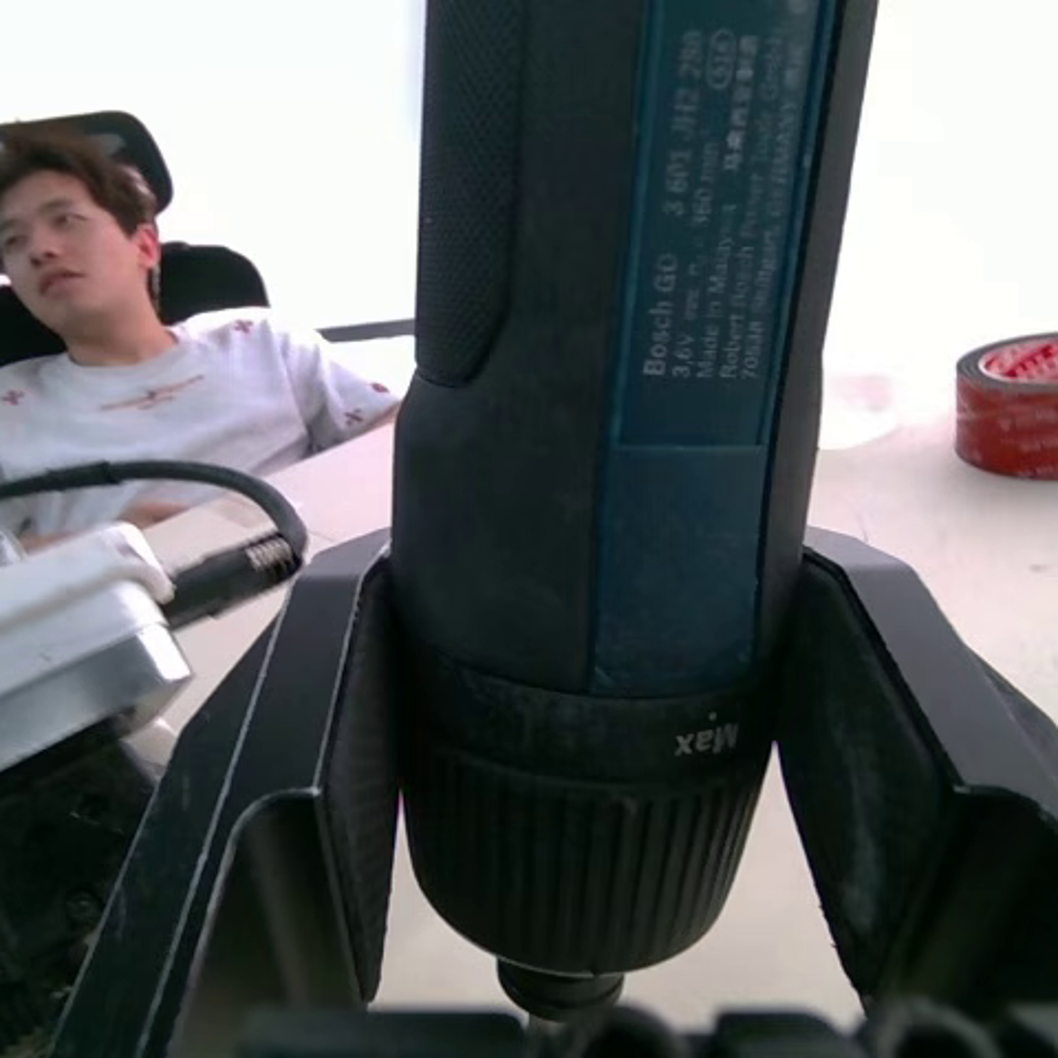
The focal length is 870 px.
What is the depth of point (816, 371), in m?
0.067
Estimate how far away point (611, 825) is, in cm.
7.6
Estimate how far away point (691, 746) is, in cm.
7.4
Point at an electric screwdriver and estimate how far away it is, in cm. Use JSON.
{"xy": [638, 159], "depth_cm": 5.9}
